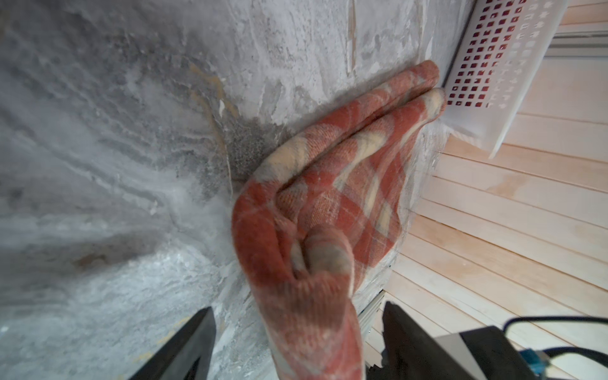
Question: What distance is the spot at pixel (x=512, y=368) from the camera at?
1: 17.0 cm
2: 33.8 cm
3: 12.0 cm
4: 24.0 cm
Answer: 3: 12.0 cm

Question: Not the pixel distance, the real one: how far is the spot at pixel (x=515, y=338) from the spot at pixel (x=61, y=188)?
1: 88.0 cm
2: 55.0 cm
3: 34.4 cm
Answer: 1: 88.0 cm

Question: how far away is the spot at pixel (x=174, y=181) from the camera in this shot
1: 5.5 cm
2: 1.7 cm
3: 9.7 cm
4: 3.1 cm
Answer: 3: 9.7 cm

